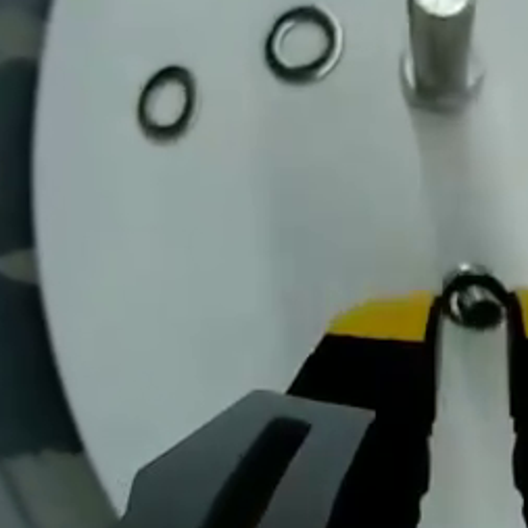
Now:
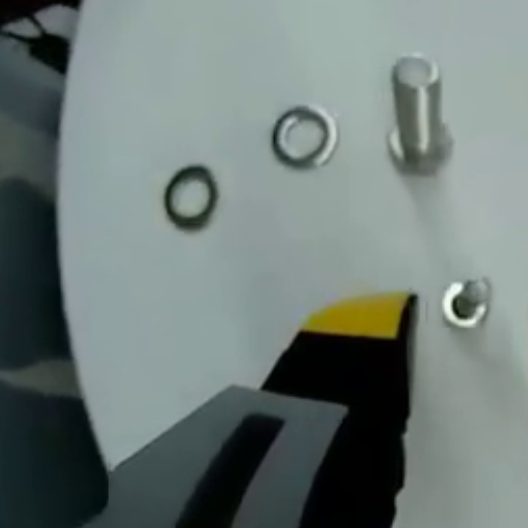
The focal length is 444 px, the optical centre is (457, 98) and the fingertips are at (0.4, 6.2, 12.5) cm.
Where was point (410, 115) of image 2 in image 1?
[428, 44]
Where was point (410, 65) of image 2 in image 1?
out of view
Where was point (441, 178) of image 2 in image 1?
[458, 119]
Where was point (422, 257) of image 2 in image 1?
[422, 208]
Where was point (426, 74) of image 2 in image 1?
out of view
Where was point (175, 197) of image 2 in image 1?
[150, 100]
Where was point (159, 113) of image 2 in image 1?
[149, 1]
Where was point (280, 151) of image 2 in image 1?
[274, 57]
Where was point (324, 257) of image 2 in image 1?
[306, 194]
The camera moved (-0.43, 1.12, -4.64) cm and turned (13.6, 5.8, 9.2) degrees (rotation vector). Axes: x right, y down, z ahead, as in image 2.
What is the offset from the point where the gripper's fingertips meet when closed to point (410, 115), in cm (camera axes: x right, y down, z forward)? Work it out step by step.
Same point in image 1: (428, 44)
Lens distortion: small
Corrected for the turn = (428, 44) rotated by (-13.6, -5.8, -9.2) degrees = (382, 159)
Disparity in y = 159 − 115 = 44 px
Pixels from centre = 159 − 98 = 61 px
Depth = (focal length × move down − pixels from centre × move ahead) ÷ disparity = (444 × 1.12 − 61 × (-4.64)) ÷ 44 = (497.28 − (-283.04)) ÷ 44 = 780.32 ÷ 44 = 17.7 cm
Right of the camera = (x − centre x) × depth ÷ focal length = (410 − 457) × 17.7 ÷ 444 = -1.9 cm
Down from the camera = (y − centre y) × depth ÷ focal length = (115 − 98) × 17.7 ÷ 444 = 0.7 cm
From the fingertips = (right, down, depth) − fingertips = (-1.9, 0.7, 17.7) − (0.4, 6.2, 12.5) = (-2.3, -5.5, 5.2) cm
Would closing now pinch that exact spot? no
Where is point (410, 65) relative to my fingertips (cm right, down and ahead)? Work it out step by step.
Same point in image 1: out of view, so can't triangulate
Depth by eye ≈ 16.9 cm
Right of the camera = (x − centre x) × depth ÷ focal length = (410 − 457) × 16.9 ÷ 444 = -1.8 cm
Down from the camera = (y − centre y) × depth ÷ focal length = (65 − 98) × 16.9 ÷ 444 = -1.3 cm
From the fingertips = (right, down, depth) − fingertips = (-1.8, -1.3, 16.9) − (0.4, 6.2, 12.5) = (-2.2, -7.5, 4.4) cm
Would closing now pinch that exact spot? no
